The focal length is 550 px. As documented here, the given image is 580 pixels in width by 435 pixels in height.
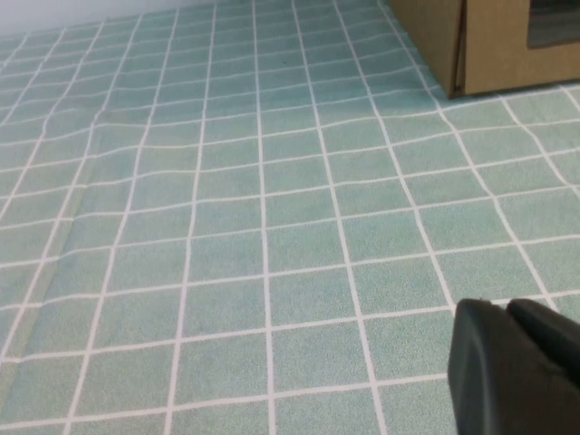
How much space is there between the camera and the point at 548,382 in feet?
0.28

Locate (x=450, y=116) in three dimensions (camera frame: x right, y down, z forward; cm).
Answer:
(12.6, -8.2, 41.8)

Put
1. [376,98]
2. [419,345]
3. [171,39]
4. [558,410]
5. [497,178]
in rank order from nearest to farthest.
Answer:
[558,410]
[419,345]
[497,178]
[376,98]
[171,39]

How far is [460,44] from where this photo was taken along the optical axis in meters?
0.41

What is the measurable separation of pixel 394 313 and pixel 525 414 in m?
0.21

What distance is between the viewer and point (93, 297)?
317 mm

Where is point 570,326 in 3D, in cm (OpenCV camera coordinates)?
(5.1, 1.8, 10.0)

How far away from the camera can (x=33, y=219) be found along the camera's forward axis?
1.255 feet

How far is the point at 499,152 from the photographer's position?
0.38m

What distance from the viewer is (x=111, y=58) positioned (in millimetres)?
591

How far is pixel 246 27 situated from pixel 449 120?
0.29 metres

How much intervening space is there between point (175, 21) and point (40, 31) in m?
0.18

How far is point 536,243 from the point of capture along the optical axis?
30.8 centimetres

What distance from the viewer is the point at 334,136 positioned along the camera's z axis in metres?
0.42

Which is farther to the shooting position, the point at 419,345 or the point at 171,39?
the point at 171,39

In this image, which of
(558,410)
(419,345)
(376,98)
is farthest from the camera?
(376,98)

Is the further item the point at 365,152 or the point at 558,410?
the point at 365,152

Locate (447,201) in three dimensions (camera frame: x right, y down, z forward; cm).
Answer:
(10.2, -1.5, 34.4)

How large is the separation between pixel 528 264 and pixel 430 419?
0.362 ft

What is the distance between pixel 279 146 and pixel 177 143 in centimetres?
8.5

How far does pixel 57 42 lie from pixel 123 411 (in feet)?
1.74

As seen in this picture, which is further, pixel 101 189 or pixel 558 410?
pixel 101 189

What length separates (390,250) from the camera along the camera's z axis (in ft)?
1.04
